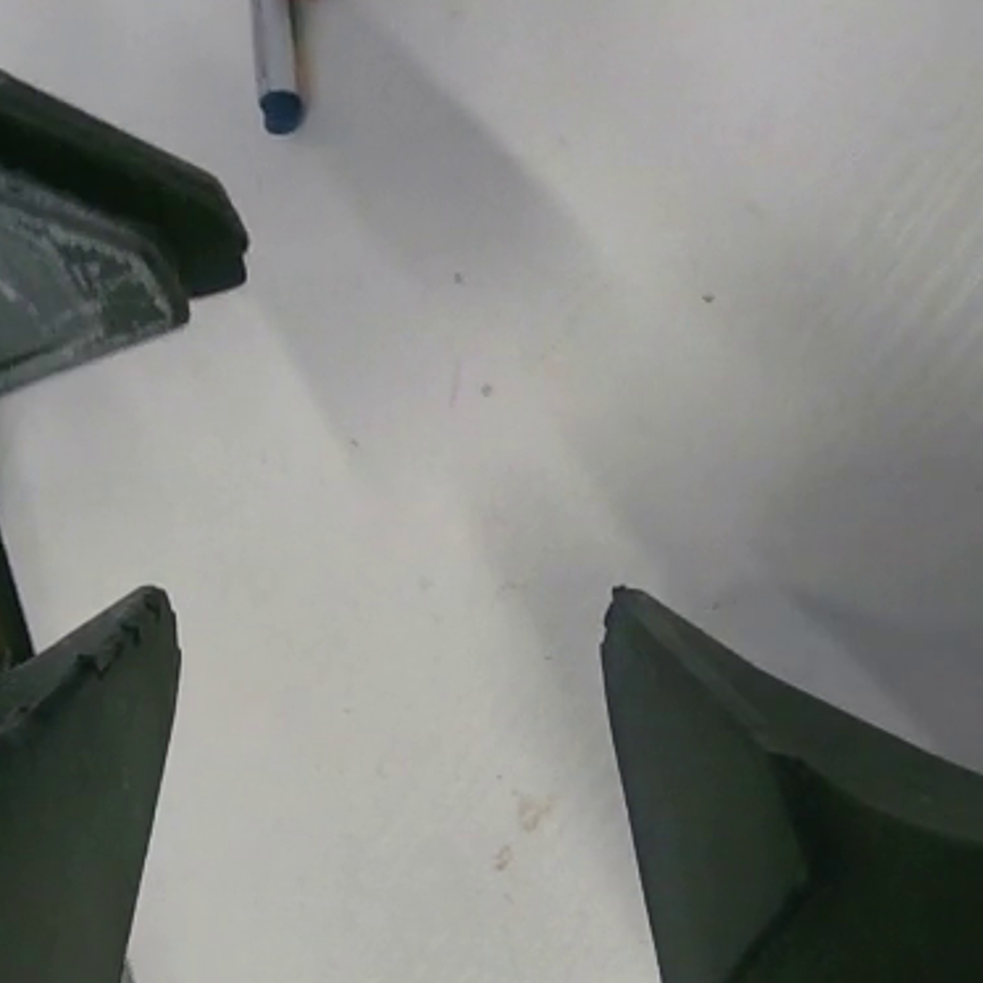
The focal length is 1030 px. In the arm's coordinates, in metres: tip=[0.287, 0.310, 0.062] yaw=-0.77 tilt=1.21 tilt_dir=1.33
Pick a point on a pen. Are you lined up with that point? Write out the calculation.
Pen: at (272, 14)
Going straight down, the gripper lands at: (606, 601)
Gap right in the image ≈ -0.100 m
Gap up in the image ≈ 0.143 m
Image right, in the arm's axes = (cos(yaw), sin(yaw)) = (cos(-0.77), sin(-0.77)) = (0.718, -0.696)
Image up, in the arm's axes = (-sin(yaw), cos(yaw)) = (0.696, 0.718)
Move = gap right × image right + gap up × image up = -0.100 × (0.718, -0.696) + 0.143 × (0.696, 0.718) = (0.028, 0.172) m
Goal = tip + move = (0.287, 0.310) + (0.028, 0.172) = (0.315, 0.482) m
Length of the move = √(0.028² + 0.172²) = 0.174 m
Lined up (within 0.02 m)? 0.174 ≥ 0.02, so no
